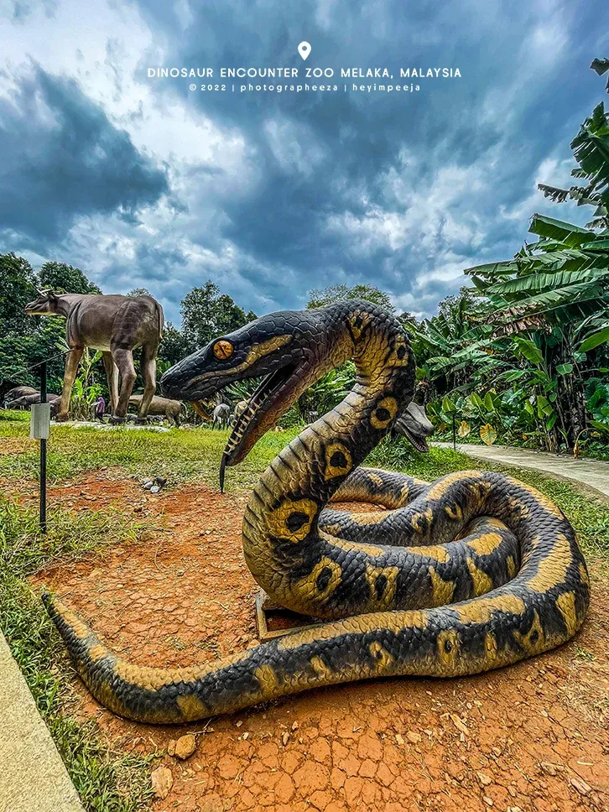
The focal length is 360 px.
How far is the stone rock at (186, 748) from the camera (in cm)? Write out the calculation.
Endpoints: (185, 735), (185, 759)
Real size: about 8.3 cm
Apparent size = 759 - 735 = 24 px
Depth = focal length * real size / apparent size = 360 * 8.3 / 24 = 124.5 cm
